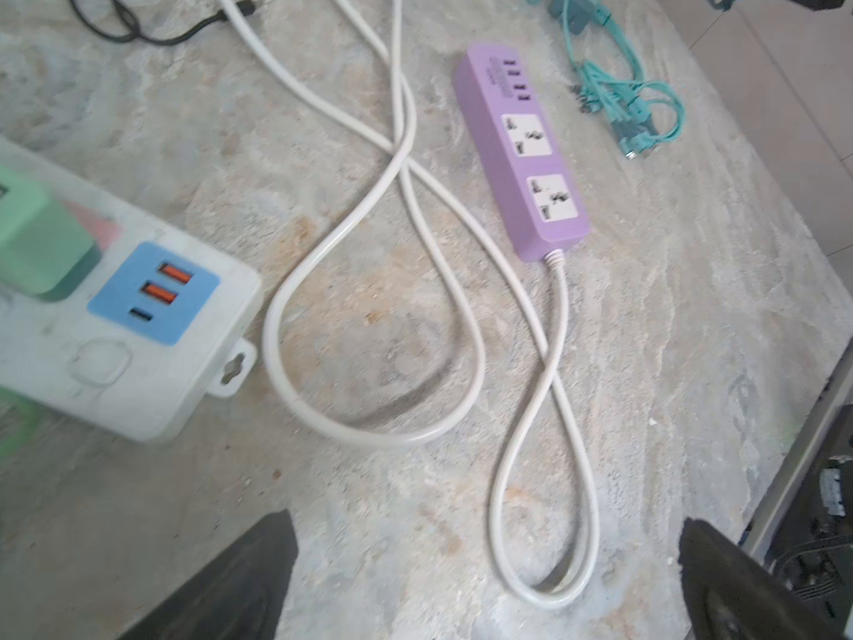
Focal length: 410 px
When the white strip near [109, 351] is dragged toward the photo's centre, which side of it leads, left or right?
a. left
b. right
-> b. right
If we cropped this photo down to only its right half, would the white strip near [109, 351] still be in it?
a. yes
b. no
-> b. no
